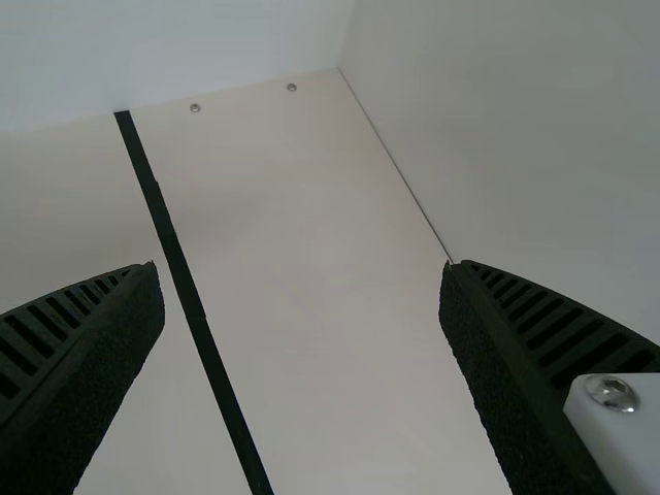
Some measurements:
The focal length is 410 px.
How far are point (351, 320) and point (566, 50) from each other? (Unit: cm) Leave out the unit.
32.5
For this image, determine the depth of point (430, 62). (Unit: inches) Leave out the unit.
17.5
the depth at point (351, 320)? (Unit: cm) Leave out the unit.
46.5
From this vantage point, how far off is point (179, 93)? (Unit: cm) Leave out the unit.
53.2
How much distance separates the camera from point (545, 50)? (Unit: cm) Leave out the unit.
32.7
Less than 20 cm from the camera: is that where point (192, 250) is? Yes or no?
no
